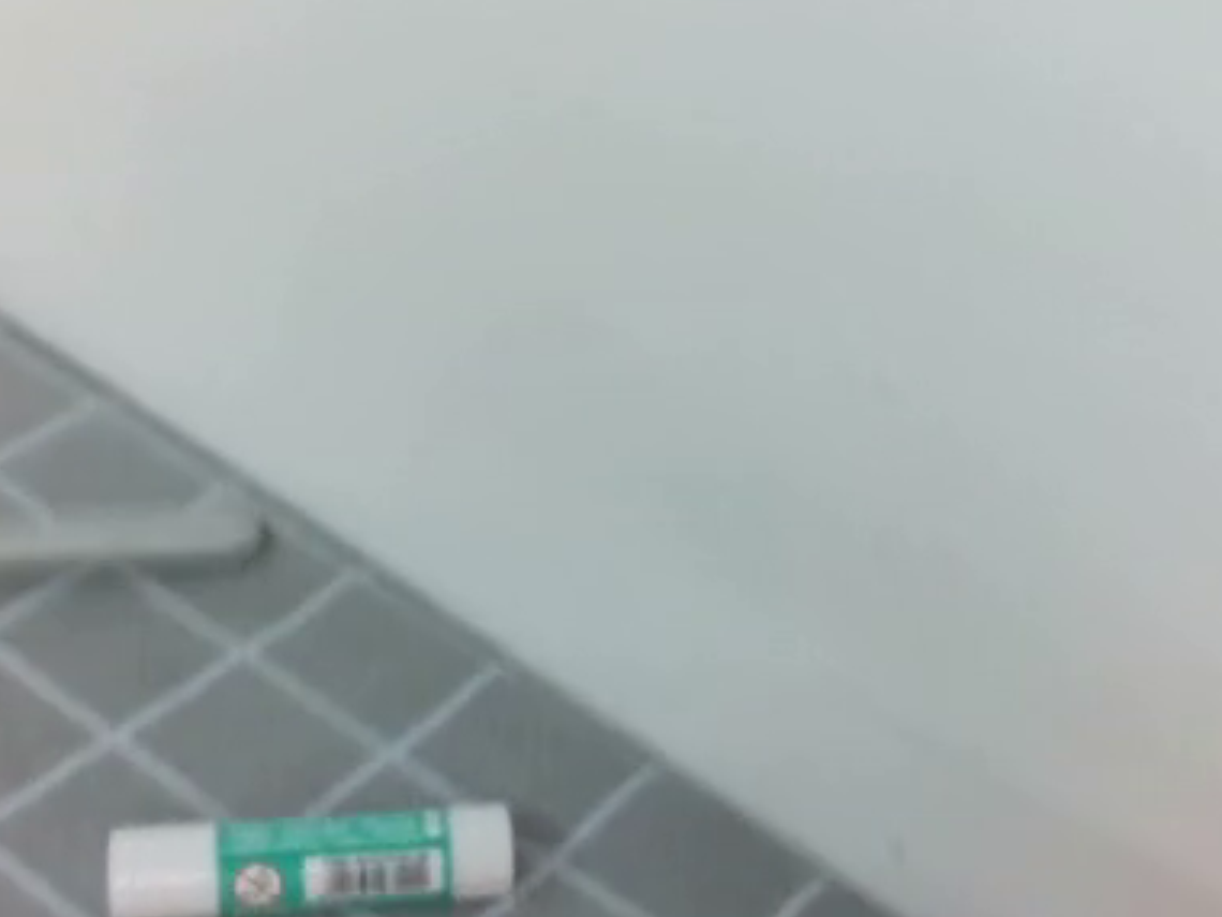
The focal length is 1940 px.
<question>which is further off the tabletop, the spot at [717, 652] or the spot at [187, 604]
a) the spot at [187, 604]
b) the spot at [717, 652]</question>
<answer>b</answer>
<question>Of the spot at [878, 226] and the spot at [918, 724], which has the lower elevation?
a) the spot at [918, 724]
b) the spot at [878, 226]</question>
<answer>a</answer>
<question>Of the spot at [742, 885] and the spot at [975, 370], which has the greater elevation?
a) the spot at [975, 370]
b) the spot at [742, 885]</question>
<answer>a</answer>
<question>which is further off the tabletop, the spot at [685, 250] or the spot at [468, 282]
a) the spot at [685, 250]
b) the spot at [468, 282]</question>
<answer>a</answer>
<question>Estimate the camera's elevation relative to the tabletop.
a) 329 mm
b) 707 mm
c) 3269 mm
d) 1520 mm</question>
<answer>a</answer>
